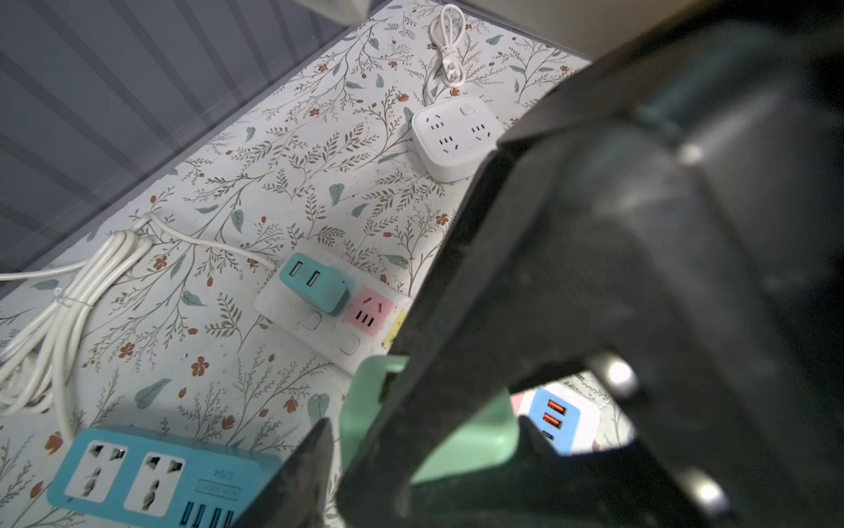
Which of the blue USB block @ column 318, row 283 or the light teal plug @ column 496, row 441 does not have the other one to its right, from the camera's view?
The light teal plug

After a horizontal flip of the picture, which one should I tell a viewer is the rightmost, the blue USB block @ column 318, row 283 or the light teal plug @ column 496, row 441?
The blue USB block

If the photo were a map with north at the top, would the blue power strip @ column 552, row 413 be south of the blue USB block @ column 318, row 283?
Yes

